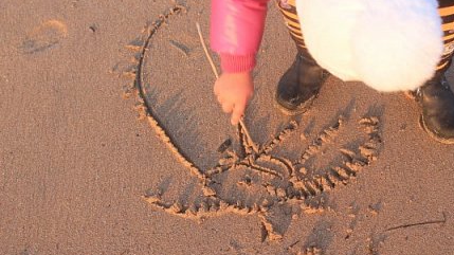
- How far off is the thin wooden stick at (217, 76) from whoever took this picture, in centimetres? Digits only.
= 173.5
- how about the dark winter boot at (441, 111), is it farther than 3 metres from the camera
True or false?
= False.
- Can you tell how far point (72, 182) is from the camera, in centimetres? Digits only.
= 161.7
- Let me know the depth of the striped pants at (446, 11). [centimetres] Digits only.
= 145.0
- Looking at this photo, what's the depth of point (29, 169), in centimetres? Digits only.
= 163.4
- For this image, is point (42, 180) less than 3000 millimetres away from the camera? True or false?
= True.
